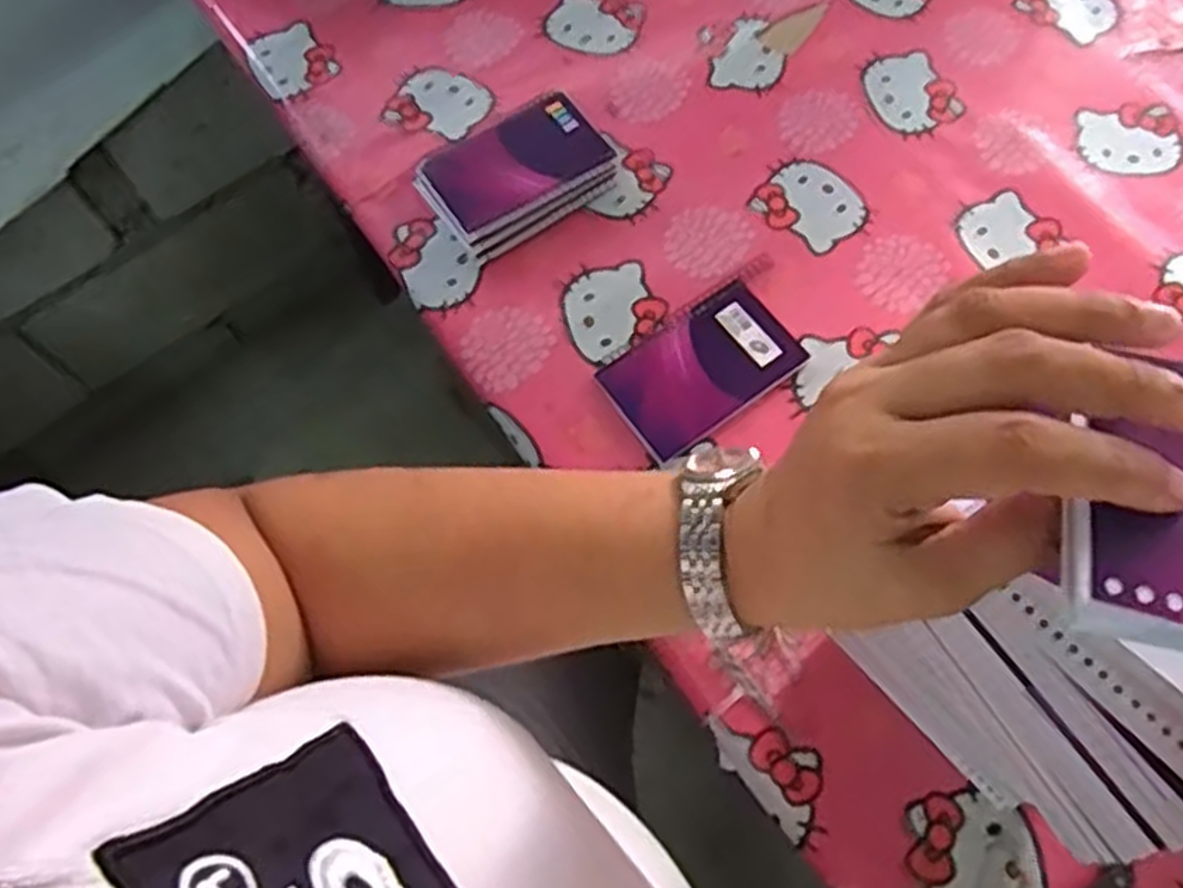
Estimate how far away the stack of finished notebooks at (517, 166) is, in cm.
71.7
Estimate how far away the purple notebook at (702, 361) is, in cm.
64.1
